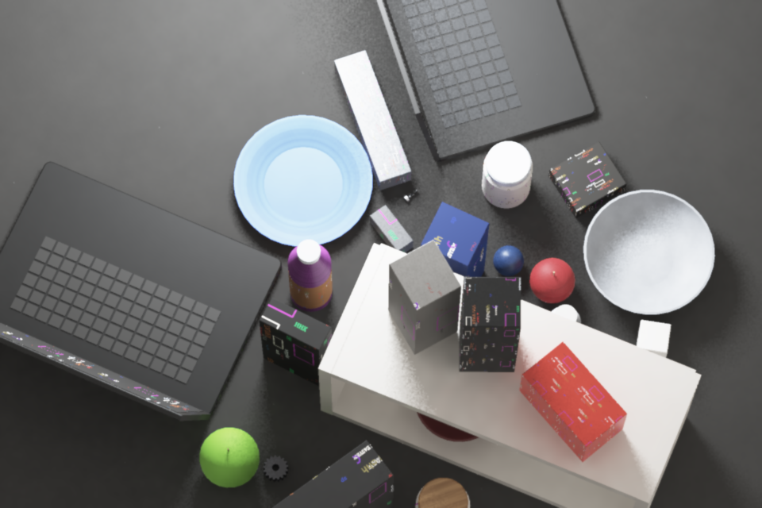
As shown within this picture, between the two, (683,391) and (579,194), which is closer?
(683,391)

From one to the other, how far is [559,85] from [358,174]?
1.008 ft

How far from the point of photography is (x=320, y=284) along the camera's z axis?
14.219 ft

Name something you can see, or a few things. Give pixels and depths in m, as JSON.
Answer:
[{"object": "box", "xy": [294, 340], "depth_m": 4.252}]

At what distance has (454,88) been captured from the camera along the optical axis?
14.848 ft

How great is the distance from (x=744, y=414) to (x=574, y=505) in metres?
0.267

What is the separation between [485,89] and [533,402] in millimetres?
553

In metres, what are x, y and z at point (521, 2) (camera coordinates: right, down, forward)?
(0.196, -0.351, 4.566)

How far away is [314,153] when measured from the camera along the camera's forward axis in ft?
14.781

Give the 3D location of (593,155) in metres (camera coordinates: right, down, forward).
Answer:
(0.291, -0.134, 4.478)

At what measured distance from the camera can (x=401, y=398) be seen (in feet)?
13.744

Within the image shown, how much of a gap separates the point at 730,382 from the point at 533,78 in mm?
505

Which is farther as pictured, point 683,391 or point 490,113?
point 490,113

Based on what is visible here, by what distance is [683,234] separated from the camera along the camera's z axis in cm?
446.2

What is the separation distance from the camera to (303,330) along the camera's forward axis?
13.926 ft

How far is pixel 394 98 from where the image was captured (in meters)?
4.535

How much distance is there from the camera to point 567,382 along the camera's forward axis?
13.504ft
